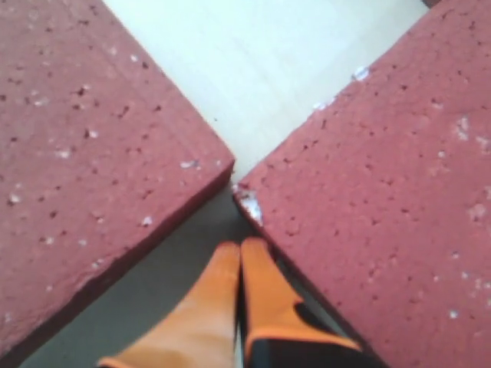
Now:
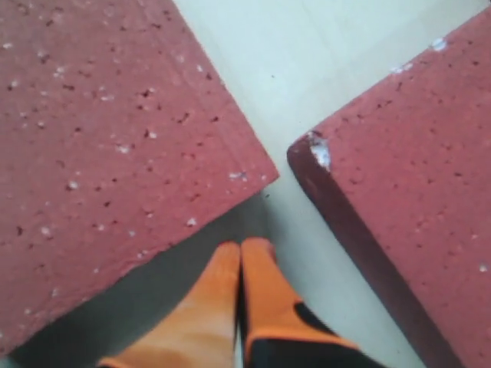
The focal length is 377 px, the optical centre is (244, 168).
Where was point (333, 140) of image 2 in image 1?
[261, 191]
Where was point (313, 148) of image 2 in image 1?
[243, 201]
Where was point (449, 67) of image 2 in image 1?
[376, 95]
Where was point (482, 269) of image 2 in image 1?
[452, 315]
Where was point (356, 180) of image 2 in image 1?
[292, 231]
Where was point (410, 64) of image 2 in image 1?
[334, 99]
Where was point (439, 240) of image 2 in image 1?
[396, 287]
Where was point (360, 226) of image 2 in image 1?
[309, 282]
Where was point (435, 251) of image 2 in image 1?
[394, 301]
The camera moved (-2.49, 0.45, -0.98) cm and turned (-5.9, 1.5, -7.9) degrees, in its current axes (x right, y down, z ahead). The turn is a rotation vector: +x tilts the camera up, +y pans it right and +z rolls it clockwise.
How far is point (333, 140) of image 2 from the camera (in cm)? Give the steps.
Match in image 1: (261, 191)
Lens distortion: small
Without the rotation = (261, 191) rotated by (5.9, -1.5, 7.9) degrees = (250, 154)
Parallax in x = 250 − 333 = -83 px
Pixels from centre = 250 − 244 = 6 px
Depth = (focal length × move right − pixels from centre × move ahead) ÷ parallax = (377 × (-2.49) − 6 × (-0.98)) ÷ (-83) = (-938.73 − (-5.88)) ÷ (-83) = -932.85 ÷ (-83) = 11.2 cm
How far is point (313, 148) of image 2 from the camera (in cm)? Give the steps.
Match in image 1: (243, 201)
Lens distortion: small
Without the rotation = (243, 201) rotated by (5.9, -1.5, 7.9) degrees = (231, 161)
Parallax in x = 231 − 313 = -82 px
Pixels from centre = 231 − 244 = -13 px
Depth = (focal length × move right − pixels from centre × move ahead) ÷ parallax = (377 × (-2.49) − (-13) × (-0.98)) ÷ (-82) = (-938.73 − 12.74) ÷ (-82) = -951.47 ÷ (-82) = 11.6 cm
